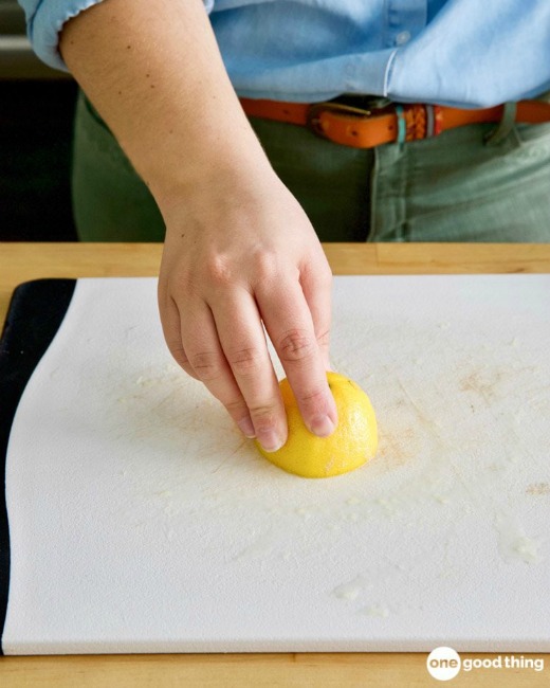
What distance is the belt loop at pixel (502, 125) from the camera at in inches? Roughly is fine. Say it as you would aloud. Forty-one inches.
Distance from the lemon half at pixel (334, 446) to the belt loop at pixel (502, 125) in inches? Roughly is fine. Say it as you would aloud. Thirteen inches.
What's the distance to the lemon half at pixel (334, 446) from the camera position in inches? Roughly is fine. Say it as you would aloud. Thirty-three inches.
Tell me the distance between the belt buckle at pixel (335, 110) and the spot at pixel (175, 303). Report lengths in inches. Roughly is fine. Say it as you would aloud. Eleven inches.
